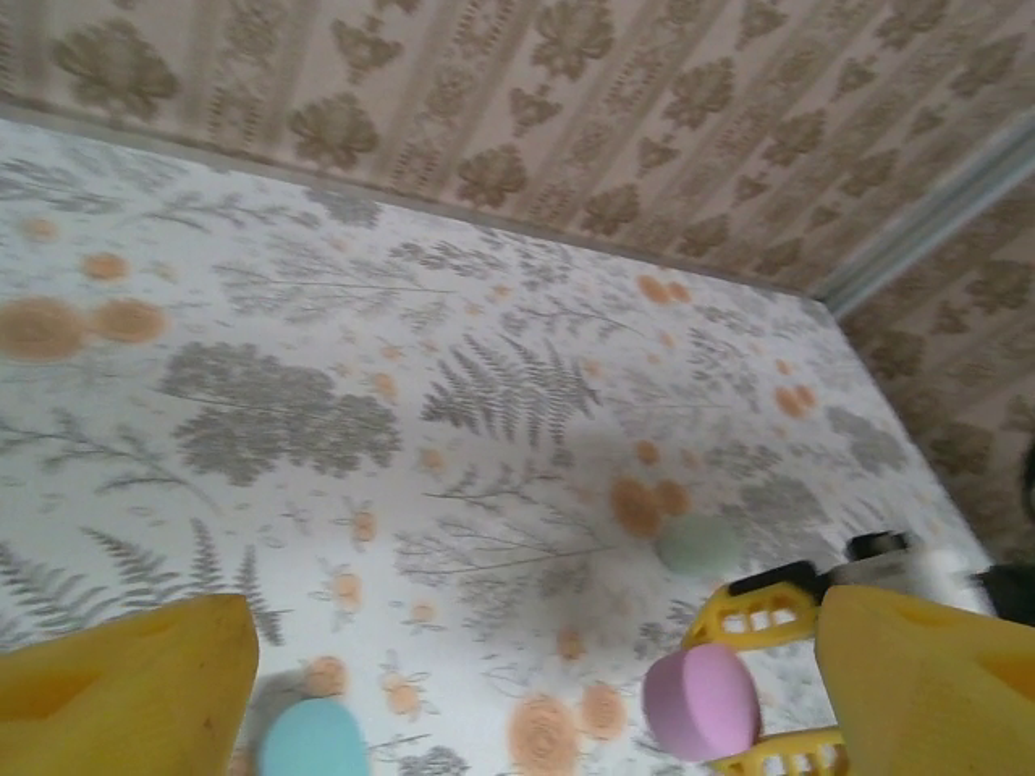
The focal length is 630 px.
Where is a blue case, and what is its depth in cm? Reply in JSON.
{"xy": [311, 741], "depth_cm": 24.7}
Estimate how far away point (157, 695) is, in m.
0.071
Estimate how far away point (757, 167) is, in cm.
64.7
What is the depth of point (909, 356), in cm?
81.1
